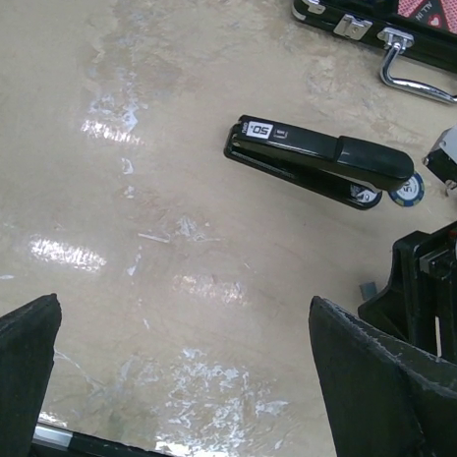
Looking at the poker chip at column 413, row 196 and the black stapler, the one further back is the poker chip.
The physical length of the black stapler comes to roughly 14.4 cm.
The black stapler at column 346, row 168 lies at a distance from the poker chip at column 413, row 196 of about 11.5 cm.
